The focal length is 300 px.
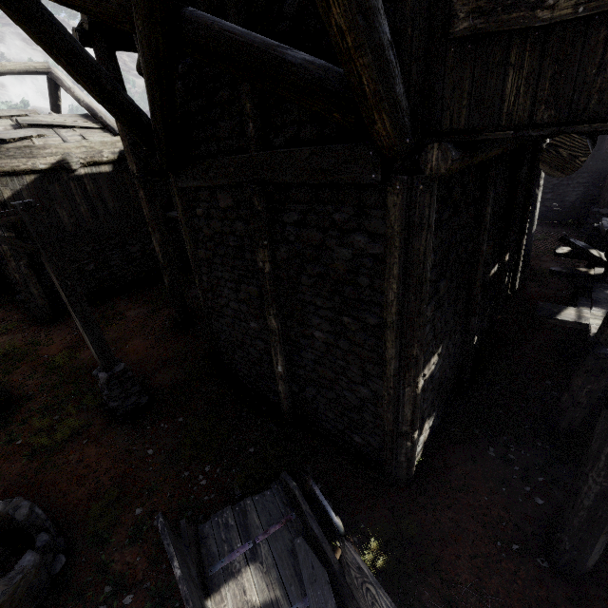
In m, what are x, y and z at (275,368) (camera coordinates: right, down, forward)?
(-0.57, 1.31, 6.23)

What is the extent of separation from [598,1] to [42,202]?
13892 mm

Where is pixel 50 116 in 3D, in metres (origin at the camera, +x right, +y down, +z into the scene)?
(-9.49, -7.03, 11.39)

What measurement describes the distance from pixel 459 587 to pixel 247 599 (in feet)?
9.24

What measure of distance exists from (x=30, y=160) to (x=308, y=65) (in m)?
11.7

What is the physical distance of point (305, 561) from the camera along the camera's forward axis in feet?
12.3

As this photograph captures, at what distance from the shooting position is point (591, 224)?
42.3 ft

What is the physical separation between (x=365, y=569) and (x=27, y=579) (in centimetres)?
454

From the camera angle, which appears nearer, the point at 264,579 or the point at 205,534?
the point at 264,579

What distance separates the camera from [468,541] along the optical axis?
452cm

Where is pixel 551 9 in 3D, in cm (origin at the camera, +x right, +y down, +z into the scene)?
(178, -211, 219)

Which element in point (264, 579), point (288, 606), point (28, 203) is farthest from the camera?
point (28, 203)

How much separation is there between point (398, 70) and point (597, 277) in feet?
21.4

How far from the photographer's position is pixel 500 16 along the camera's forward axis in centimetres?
236

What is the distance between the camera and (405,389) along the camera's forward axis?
434cm

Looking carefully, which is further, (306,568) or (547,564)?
(547,564)

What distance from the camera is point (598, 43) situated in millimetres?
2178

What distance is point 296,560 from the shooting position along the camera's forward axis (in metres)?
3.87

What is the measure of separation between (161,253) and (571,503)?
31.3ft

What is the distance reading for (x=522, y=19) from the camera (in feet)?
7.52

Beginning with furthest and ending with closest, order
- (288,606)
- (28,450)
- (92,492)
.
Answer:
(28,450)
(92,492)
(288,606)

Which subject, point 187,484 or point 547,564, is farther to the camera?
point 187,484

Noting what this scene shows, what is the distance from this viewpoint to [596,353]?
4.48 m
